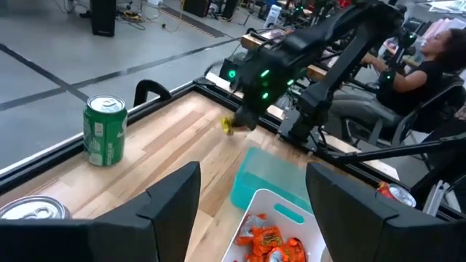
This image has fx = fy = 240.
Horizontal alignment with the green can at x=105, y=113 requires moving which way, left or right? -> left
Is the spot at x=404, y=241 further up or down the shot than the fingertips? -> down
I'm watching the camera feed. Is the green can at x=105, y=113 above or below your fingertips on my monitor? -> above
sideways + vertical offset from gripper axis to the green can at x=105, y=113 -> left: 21.0 centimeters / down: 3.9 centimeters
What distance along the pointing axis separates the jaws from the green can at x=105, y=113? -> about 25.4 centimeters
